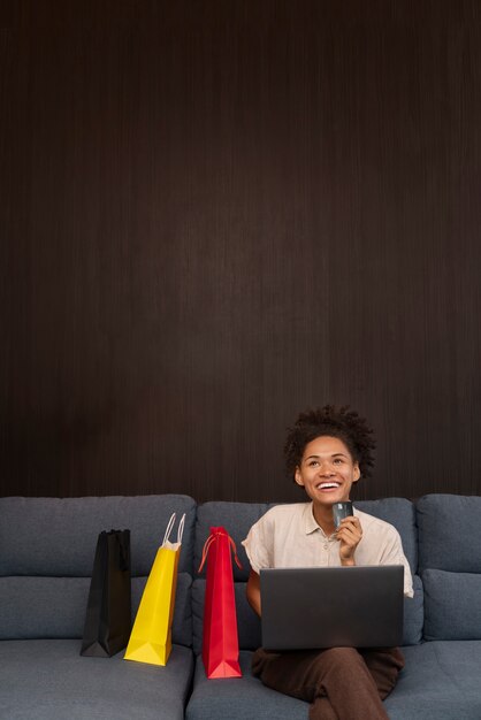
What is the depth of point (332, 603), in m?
2.23
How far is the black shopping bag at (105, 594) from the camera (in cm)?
259.8
